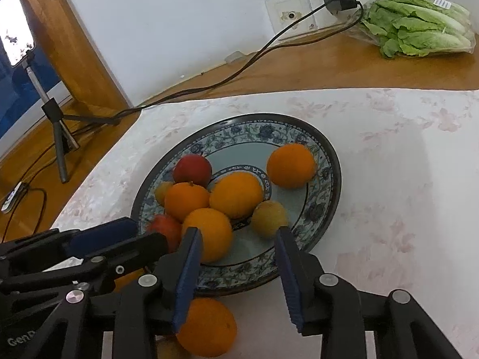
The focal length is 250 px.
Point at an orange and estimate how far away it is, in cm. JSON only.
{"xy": [208, 234], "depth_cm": 14.4}
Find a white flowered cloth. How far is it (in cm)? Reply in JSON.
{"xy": [441, 202], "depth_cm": 12.9}
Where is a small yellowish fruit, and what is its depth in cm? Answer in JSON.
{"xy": [171, 356], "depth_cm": 10.9}
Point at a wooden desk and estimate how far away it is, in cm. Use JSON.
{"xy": [320, 69], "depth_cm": 32.0}
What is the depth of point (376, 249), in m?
0.132
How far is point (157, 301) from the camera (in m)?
0.071
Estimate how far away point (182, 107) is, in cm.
36.4
